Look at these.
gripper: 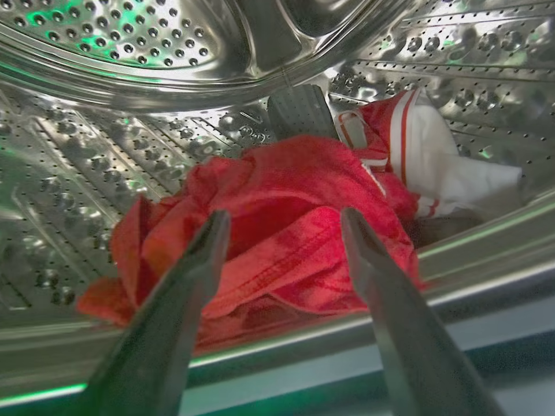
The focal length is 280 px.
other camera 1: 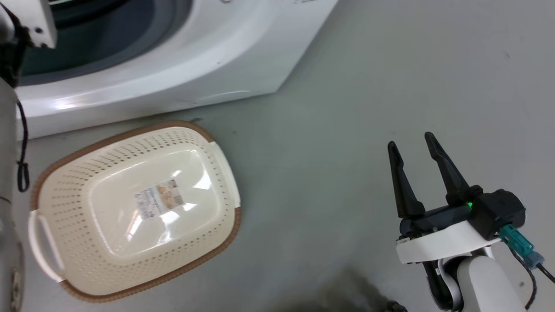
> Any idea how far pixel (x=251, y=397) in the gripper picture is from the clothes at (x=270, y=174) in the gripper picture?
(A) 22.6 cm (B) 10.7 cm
B
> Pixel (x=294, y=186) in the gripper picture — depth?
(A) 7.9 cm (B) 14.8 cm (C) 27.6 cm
B
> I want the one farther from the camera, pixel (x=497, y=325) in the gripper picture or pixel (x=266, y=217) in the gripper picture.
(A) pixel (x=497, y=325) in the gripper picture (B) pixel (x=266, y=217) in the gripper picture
B
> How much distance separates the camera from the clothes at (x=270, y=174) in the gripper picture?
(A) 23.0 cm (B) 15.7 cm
B
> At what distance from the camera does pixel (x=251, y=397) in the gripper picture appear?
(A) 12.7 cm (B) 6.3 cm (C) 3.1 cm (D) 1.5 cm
A
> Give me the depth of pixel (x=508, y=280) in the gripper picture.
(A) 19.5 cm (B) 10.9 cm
B
